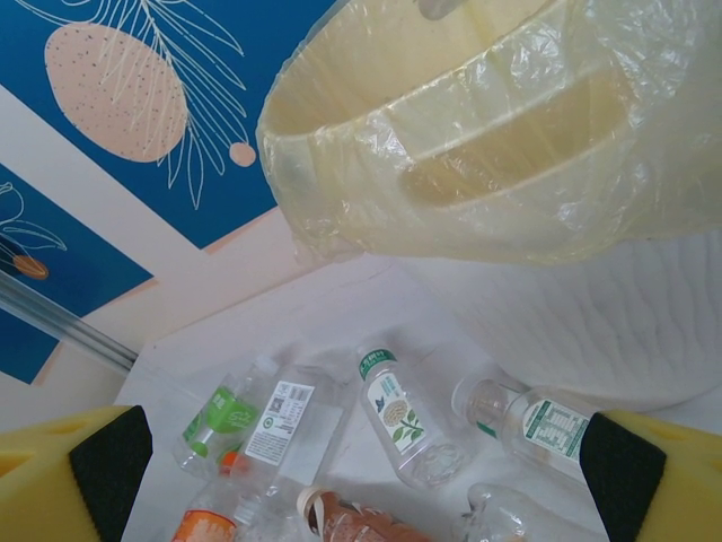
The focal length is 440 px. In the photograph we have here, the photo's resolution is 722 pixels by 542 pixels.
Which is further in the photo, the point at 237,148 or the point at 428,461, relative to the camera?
the point at 237,148

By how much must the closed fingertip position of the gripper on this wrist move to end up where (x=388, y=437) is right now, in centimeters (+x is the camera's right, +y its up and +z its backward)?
(2.3, -10.3, -26.9)

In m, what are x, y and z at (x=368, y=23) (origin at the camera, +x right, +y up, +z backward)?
(0.007, 0.189, -0.336)

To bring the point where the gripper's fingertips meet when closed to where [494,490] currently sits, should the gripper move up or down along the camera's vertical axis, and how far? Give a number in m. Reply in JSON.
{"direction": "down", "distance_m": 0.119}

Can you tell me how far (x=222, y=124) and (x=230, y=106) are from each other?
2.8cm

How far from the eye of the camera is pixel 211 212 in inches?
25.78

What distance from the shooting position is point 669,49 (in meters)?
0.127

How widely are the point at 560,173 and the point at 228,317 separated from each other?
2.355ft

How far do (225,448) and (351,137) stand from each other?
1.566ft

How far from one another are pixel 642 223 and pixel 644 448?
0.102 meters

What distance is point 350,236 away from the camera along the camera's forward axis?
0.724 ft

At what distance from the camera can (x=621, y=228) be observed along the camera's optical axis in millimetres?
154

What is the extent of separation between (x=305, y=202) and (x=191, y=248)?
0.550 m

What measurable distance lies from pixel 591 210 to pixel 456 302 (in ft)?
0.401

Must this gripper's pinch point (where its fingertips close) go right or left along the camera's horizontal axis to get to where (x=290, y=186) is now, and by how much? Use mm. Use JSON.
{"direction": "left", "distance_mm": 35}

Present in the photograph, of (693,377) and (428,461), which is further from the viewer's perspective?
(428,461)

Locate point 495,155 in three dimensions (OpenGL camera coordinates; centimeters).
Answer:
(4.8, 4.0, -15.3)

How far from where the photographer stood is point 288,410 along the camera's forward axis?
1.537ft

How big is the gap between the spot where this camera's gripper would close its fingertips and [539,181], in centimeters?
10.5

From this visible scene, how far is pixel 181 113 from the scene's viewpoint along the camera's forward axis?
0.543m

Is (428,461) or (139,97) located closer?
(428,461)

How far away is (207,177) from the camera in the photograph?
61.0 centimetres

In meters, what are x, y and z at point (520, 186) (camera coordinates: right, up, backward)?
(0.056, 0.029, -0.153)

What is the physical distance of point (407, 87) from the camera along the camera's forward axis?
0.363m

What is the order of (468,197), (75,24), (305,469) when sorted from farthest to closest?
(75,24)
(305,469)
(468,197)

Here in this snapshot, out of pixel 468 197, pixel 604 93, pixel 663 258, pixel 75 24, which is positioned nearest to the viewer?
pixel 604 93

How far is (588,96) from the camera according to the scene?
0.136 m
